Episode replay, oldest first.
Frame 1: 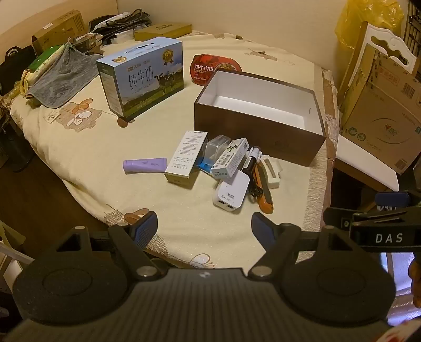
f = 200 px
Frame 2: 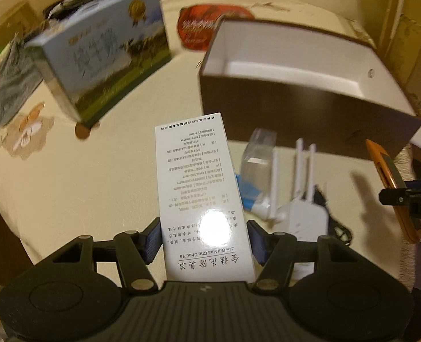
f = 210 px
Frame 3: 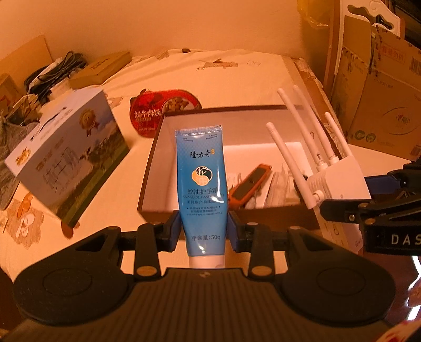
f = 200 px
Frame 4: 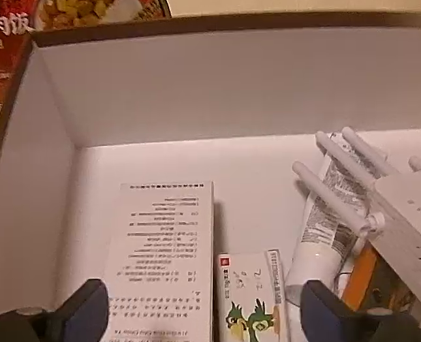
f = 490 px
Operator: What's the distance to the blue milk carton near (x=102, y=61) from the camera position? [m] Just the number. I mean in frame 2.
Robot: 0.318
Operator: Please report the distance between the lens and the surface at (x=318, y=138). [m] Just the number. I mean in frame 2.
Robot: 0.279
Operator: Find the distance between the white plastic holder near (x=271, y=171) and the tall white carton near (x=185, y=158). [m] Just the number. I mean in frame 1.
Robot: 0.210
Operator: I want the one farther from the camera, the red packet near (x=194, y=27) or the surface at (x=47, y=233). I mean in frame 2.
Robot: red packet near (x=194, y=27)
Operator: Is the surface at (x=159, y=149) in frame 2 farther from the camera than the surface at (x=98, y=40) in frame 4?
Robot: no
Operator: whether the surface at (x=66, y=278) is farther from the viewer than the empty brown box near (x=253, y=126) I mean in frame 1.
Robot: no
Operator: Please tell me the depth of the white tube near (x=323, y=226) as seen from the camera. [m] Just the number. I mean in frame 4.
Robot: 0.301
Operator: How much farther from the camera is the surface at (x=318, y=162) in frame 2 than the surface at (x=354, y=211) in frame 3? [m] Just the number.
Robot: 0.189
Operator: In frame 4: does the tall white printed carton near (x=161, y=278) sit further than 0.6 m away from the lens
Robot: no
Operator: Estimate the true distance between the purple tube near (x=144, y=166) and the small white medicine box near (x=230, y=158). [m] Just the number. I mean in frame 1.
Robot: 0.211
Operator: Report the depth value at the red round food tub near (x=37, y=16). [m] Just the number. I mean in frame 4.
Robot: 0.361
